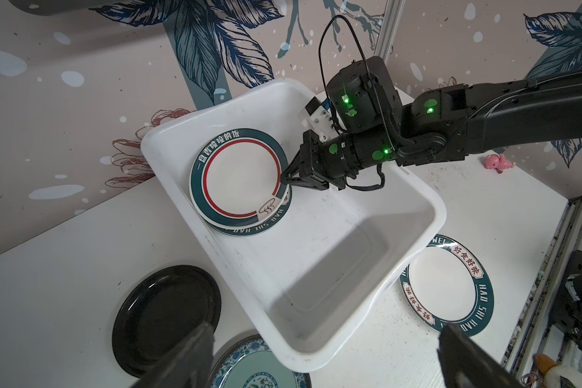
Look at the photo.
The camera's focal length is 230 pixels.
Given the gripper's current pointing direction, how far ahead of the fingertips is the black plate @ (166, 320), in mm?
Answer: 191 mm or so.
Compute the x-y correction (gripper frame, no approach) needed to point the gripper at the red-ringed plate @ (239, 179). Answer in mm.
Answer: The gripper should go 161 mm left and 78 mm down.
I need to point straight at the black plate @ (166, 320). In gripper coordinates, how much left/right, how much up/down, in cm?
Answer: The alignment correction needed for the black plate @ (166, 320) in the gripper's frame is 24.8 cm left and 23.4 cm down.
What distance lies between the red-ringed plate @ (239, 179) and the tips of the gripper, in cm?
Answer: I'd put it at 40.3 cm.
